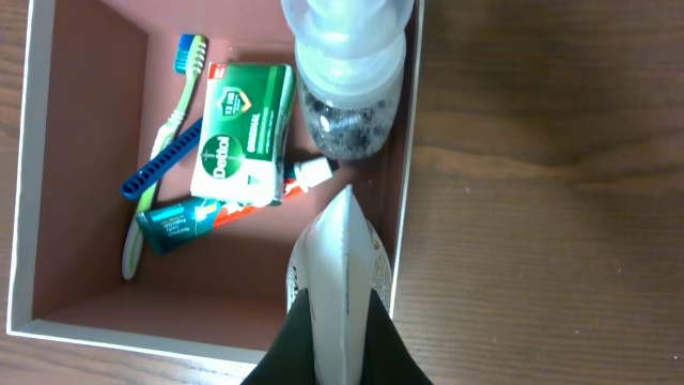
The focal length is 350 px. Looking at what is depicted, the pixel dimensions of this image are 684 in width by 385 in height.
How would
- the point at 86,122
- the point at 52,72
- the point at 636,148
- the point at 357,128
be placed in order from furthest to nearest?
the point at 636,148, the point at 86,122, the point at 52,72, the point at 357,128

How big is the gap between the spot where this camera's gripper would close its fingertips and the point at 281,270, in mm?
166

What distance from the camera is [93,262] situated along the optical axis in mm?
223

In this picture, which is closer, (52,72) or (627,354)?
(52,72)

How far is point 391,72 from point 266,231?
0.163 metres

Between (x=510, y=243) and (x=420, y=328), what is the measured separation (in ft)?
0.296

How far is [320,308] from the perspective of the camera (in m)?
0.069

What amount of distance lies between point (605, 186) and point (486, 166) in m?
0.085

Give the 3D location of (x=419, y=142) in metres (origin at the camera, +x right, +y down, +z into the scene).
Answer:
(0.059, -0.035, 0.251)

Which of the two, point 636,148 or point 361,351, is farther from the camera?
point 636,148

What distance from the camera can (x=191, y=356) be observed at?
0.547ft

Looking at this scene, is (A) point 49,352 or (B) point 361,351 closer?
(B) point 361,351

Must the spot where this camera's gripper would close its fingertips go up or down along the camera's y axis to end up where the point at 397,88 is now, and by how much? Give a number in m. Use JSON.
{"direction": "up", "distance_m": 0.078}

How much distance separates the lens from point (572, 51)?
24.4 cm

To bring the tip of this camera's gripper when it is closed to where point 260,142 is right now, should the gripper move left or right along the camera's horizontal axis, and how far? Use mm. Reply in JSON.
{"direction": "left", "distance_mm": 46}

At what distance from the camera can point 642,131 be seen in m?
0.242

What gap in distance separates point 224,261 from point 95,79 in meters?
0.144

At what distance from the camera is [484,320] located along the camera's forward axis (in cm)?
25.1

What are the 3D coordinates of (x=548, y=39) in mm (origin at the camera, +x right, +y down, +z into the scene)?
(150, -108, 245)

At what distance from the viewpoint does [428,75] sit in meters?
0.250

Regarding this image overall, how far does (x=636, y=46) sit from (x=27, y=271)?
400 mm

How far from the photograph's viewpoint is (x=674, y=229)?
24.3 cm

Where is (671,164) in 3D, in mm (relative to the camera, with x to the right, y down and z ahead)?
(234, -19, 242)

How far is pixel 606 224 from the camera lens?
24.5 centimetres

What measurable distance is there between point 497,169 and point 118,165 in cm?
26.6

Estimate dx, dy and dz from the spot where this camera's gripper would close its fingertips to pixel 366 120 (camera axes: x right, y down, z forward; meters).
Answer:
(0.012, -0.065, 0.053)

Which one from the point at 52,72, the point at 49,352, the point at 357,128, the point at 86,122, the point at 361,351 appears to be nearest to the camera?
the point at 361,351
